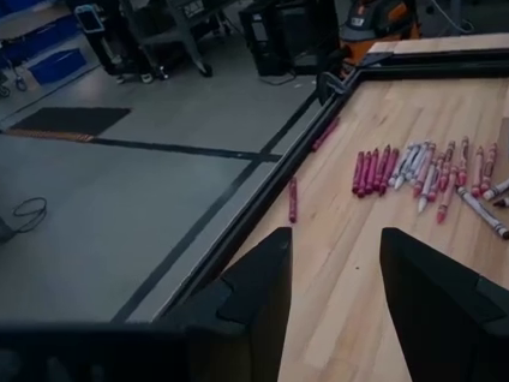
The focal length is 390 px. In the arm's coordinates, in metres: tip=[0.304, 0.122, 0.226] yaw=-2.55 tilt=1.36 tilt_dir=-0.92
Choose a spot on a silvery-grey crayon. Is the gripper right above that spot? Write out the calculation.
Silvery-grey crayon: at (469, 200)
Where the gripper would land: below the picture
Error right in the picture ≈ 0.116 m
Error up in the picture ≈ 0.259 m
Picture right, in the arm's axes = (cos(yaw), sin(yaw)) = (cos(-2.55), sin(-2.55)) = (-0.830, -0.558)
Picture up, in the arm's axes = (-sin(yaw), cos(yaw)) = (0.558, -0.830)
Move = error right * picture right + error up * picture up = 0.116 * (-0.830, -0.558) + 0.259 * (0.558, -0.830) = (0.048, -0.280) m
Target = tip + move = (0.304, 0.122) + (0.048, -0.280) = (0.352, -0.158) m
Distance to move = sqrt(0.048^2 + (-0.280)^2) = 0.284 m
Lined up (within 0.02 m)? 0.284 >= 0.02, so no
